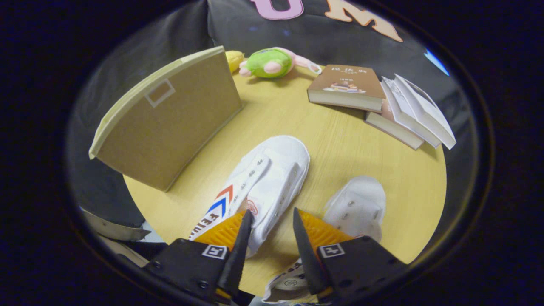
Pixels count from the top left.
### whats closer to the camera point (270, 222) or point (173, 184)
point (270, 222)

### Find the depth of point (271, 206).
131 millimetres

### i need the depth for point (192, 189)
215 millimetres

